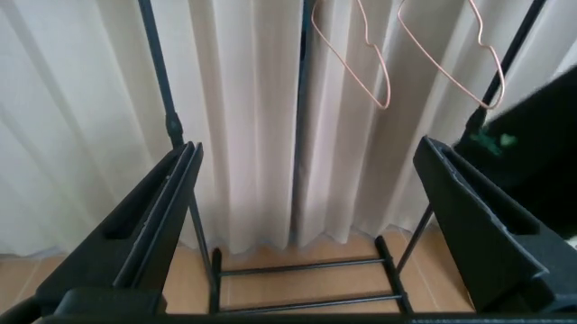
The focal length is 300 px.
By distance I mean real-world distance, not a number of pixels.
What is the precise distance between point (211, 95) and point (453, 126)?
0.82 metres

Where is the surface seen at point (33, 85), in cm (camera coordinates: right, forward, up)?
(-64.4, 75.4, 19.2)

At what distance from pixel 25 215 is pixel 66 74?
698 mm

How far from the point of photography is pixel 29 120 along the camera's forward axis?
32.18 inches

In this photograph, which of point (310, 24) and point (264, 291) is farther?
point (264, 291)

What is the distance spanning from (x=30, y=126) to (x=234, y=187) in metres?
0.61

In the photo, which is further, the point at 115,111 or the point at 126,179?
the point at 126,179

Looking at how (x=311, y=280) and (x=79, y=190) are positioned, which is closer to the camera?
(x=79, y=190)

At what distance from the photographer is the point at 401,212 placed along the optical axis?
4.512 ft

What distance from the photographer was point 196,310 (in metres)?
1.14

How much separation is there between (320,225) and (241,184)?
46.3 cm

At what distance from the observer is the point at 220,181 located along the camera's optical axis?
3.429 ft

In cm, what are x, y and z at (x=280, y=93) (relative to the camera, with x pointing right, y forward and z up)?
(-1.2, 84.1, 19.3)

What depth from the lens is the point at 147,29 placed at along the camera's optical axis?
50.9 cm

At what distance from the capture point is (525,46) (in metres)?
0.82

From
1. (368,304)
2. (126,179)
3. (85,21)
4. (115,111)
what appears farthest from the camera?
(368,304)

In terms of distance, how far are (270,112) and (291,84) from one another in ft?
0.43

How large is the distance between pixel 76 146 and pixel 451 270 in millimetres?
1524

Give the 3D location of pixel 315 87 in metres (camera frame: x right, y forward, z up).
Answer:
(0.083, 0.819, 0.203)

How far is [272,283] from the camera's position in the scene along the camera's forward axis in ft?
4.03

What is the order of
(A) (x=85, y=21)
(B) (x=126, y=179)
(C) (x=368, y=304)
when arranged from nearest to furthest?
(A) (x=85, y=21)
(B) (x=126, y=179)
(C) (x=368, y=304)

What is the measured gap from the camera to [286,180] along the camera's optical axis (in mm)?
1045

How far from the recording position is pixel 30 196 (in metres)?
1.02
